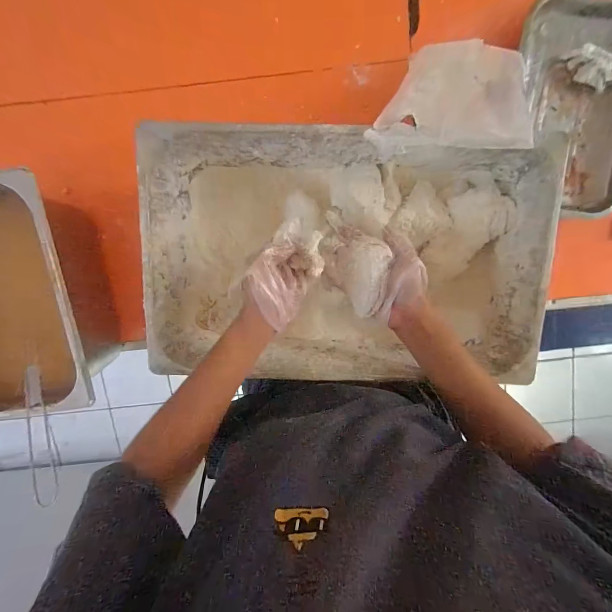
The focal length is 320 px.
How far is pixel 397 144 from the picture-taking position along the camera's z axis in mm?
368

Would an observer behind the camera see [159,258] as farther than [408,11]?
No

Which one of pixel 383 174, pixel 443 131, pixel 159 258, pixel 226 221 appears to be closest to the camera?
pixel 443 131

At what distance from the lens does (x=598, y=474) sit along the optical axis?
29.9 centimetres

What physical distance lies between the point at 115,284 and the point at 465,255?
59.3 centimetres

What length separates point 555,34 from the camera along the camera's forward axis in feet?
1.59

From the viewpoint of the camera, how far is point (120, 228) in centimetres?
57.3

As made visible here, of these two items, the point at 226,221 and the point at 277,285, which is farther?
the point at 226,221

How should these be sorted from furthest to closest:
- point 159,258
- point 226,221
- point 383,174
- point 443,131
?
1. point 226,221
2. point 383,174
3. point 159,258
4. point 443,131

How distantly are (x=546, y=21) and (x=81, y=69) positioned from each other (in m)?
0.74

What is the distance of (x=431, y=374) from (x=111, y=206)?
1.934 ft

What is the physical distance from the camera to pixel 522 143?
1.039ft

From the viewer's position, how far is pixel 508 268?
463 millimetres

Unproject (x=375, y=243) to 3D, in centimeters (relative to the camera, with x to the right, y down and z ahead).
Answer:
(9.2, -8.1, 41.8)

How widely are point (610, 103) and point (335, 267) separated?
0.50 m

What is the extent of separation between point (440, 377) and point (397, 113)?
32.2 cm

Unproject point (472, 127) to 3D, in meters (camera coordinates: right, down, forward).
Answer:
(0.178, -0.191, 0.341)

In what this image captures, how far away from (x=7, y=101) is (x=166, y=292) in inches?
14.78

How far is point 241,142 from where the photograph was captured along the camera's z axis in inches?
16.12

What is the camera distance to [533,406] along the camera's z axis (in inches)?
63.18

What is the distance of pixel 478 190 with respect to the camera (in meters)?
0.45

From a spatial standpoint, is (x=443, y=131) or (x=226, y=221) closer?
(x=443, y=131)

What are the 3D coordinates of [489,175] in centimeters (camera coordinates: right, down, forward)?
(27.8, -19.7, 48.4)
